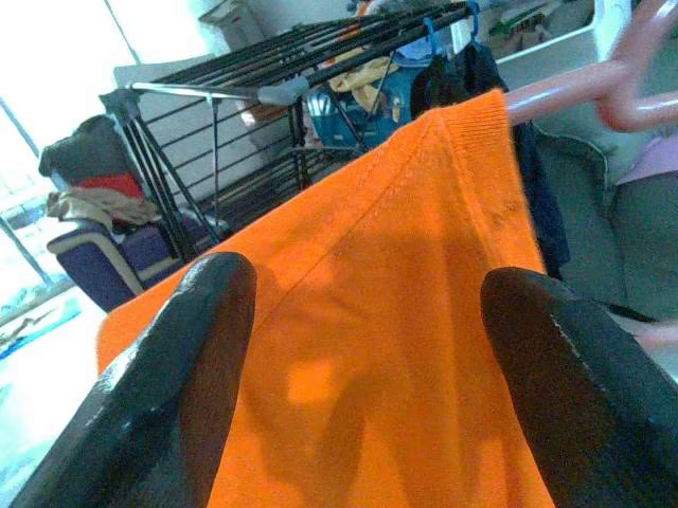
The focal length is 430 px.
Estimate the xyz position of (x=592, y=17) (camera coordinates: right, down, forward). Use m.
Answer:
(0.631, -0.599, 1.069)

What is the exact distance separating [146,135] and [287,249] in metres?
1.171

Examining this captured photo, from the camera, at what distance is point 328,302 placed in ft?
0.377

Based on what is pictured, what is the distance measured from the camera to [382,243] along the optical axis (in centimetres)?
11.2

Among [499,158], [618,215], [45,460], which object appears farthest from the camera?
[618,215]

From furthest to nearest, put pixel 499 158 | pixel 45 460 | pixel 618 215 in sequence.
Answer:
pixel 618 215
pixel 499 158
pixel 45 460

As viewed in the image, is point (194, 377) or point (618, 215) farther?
point (618, 215)

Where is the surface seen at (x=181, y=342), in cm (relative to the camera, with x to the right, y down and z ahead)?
(-2.5, 1.4, 6.5)

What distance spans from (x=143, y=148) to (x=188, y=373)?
1289 millimetres

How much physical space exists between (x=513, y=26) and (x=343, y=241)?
55.25 inches

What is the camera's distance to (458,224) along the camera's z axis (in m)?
0.109

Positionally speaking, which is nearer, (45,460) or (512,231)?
(45,460)

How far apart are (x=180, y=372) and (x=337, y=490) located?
0.264 ft

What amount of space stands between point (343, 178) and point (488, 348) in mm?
58

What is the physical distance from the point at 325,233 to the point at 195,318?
0.050 meters

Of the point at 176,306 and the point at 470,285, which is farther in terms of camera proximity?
the point at 470,285

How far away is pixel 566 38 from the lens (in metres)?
1.065

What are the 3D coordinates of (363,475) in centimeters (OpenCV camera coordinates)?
(0.6, 6.2, 11.9)

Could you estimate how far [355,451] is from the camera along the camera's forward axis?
119 millimetres

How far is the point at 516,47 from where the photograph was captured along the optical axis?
1183 millimetres

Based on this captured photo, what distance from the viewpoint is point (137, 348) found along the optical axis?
6.5 centimetres

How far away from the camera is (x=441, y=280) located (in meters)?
0.112

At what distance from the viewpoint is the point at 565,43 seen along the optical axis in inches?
42.49
